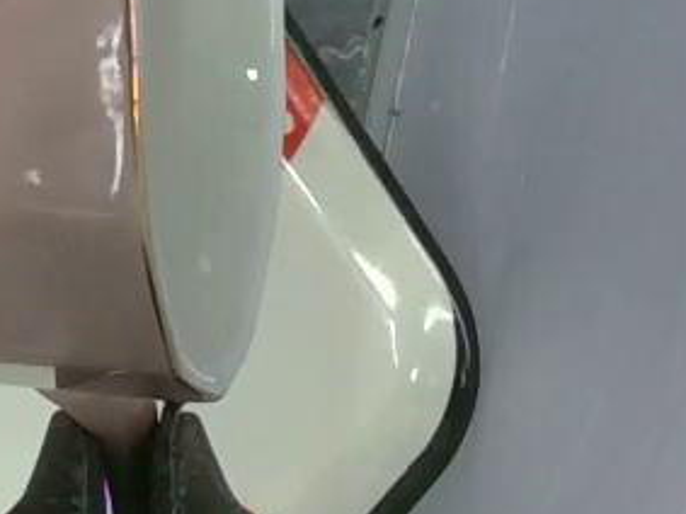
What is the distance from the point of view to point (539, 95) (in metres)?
0.34

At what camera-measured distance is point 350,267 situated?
31.2cm

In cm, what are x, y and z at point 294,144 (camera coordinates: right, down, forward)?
(-1.5, -3.1, 30.0)

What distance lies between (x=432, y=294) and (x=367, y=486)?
0.196 ft

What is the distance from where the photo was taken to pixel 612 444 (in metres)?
0.29

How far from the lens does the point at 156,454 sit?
118 millimetres

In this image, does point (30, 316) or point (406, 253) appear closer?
point (30, 316)

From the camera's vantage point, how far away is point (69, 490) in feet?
0.34

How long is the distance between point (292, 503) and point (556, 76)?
150 mm

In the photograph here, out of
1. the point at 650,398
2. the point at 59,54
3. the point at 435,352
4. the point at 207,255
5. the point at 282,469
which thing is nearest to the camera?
the point at 59,54

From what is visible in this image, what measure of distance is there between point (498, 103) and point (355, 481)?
0.13 meters

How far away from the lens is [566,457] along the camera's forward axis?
296 millimetres

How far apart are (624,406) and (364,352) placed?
7.2 cm

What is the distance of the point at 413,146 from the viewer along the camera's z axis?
13.76 inches

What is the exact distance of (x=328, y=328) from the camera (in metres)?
0.31

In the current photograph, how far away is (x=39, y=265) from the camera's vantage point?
9.1cm

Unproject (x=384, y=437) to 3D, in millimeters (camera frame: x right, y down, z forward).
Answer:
(11, 54, 316)

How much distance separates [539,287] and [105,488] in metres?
0.23

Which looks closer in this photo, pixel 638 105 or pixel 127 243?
pixel 127 243

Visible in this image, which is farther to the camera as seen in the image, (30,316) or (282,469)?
(282,469)

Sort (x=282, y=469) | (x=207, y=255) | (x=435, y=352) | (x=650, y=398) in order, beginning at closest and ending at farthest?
(x=207, y=255) < (x=650, y=398) < (x=282, y=469) < (x=435, y=352)

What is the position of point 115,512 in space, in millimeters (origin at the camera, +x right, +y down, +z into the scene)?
(-22, 25, 99)

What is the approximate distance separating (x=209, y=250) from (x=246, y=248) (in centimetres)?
1.8
